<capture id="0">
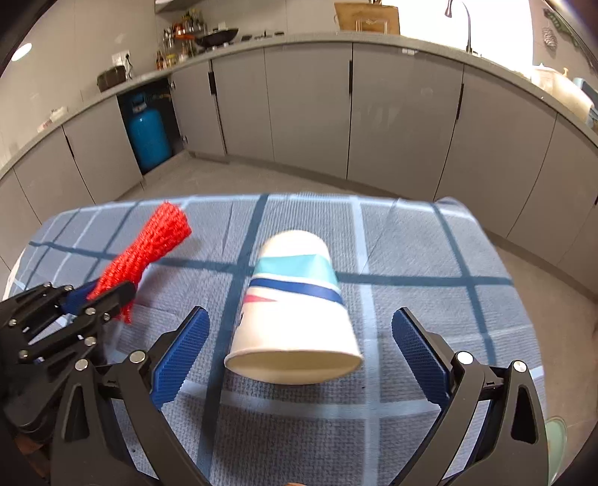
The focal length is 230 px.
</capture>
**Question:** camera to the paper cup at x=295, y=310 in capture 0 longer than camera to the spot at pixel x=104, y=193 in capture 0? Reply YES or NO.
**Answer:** NO

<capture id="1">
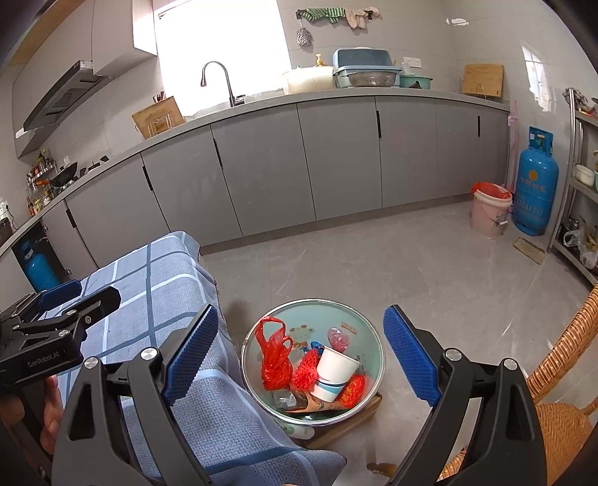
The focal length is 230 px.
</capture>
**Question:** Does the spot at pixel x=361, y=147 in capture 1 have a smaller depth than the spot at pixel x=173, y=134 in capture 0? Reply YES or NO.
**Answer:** YES

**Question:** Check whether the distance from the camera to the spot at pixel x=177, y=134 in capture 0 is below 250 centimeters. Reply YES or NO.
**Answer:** YES

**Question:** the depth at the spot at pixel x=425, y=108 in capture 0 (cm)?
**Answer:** Roughly 65.1 centimeters

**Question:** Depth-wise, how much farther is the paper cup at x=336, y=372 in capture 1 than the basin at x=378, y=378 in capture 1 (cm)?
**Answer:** Roughly 5.9 centimeters

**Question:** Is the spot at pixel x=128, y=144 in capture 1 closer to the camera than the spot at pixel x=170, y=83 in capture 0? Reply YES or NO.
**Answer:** NO

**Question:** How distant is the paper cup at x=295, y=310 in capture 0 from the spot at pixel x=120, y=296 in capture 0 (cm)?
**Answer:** Roughly 12.8 centimeters

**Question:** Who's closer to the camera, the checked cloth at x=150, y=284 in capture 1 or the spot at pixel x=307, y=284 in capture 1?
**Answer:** The checked cloth at x=150, y=284 in capture 1

